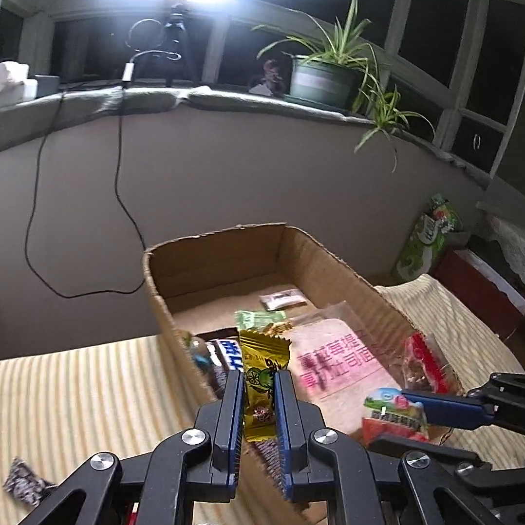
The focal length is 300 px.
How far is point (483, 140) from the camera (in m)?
1.461
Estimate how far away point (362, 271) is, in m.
0.861
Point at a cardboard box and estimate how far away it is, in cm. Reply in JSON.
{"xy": [204, 278], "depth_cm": 30.6}
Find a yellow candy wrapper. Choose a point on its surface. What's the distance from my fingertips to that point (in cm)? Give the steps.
Where the fingertips would meet: at (259, 379), depth ≈ 13.1 cm
Yellow candy wrapper: at (266, 355), depth ≈ 12.6 cm
Forward = object depth - fingertip depth = 12.6 - 13.1 = -0.5 cm
Right of the fingertips ≈ 0.3 cm
Down from the fingertips ≈ -1.2 cm
Straight-line distance = √(forward² + right² + down²) = √((-0.5)² + 0.3² + (-1.2)²) = 1.3 cm
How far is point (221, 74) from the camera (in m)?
0.945
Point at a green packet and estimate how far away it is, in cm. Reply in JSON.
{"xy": [247, 319], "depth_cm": 27.8}
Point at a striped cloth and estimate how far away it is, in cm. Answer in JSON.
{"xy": [14, 405], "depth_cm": 16.8}
